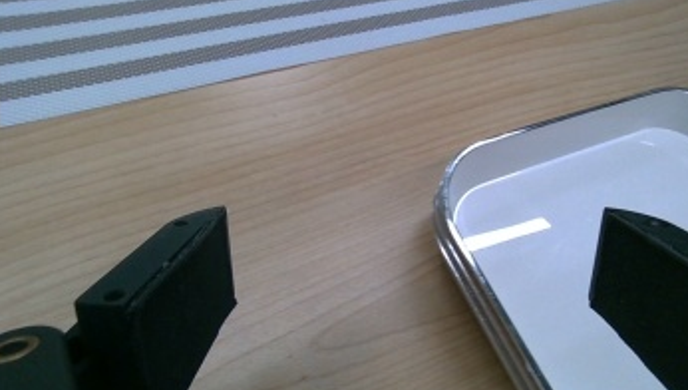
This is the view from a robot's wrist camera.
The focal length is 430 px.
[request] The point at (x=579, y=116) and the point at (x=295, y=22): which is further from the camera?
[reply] The point at (x=295, y=22) is farther.
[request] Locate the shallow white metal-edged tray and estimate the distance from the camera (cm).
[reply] (x=470, y=273), 13 centimeters
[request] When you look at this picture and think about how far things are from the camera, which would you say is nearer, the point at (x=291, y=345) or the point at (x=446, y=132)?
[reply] The point at (x=291, y=345), I think.
